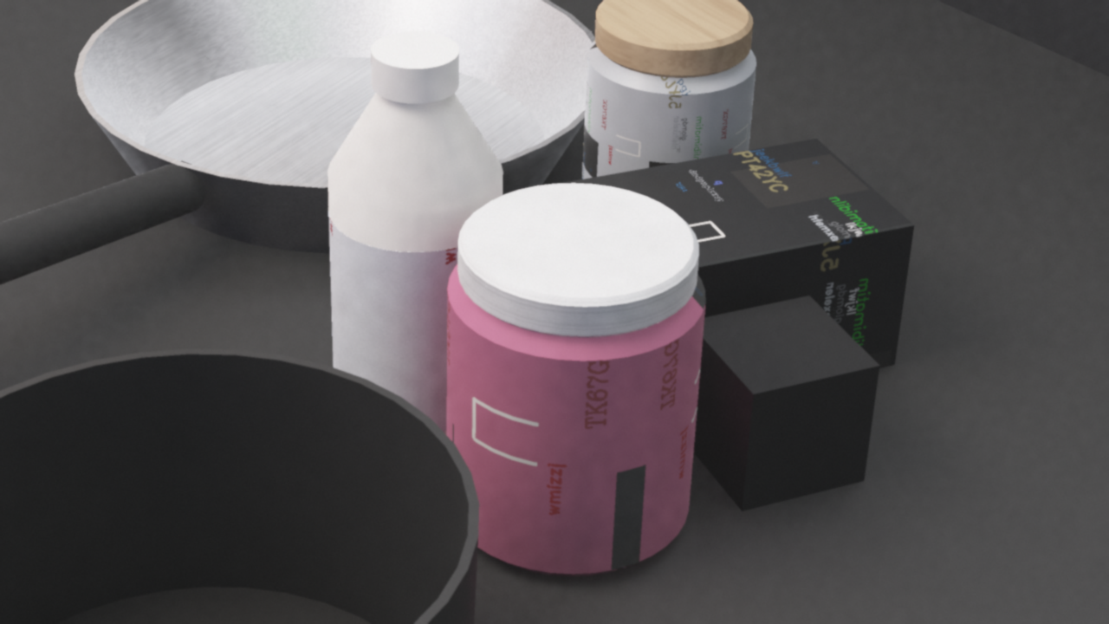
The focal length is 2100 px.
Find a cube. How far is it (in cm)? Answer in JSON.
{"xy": [782, 403], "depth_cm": 73.1}
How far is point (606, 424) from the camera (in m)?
0.68
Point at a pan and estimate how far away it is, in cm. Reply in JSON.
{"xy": [288, 111], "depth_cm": 100.0}
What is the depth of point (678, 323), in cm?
67.8
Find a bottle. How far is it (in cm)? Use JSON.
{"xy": [405, 218], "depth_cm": 71.2}
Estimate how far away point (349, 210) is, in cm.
72.0
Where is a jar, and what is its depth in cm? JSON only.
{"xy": [575, 374], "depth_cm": 66.5}
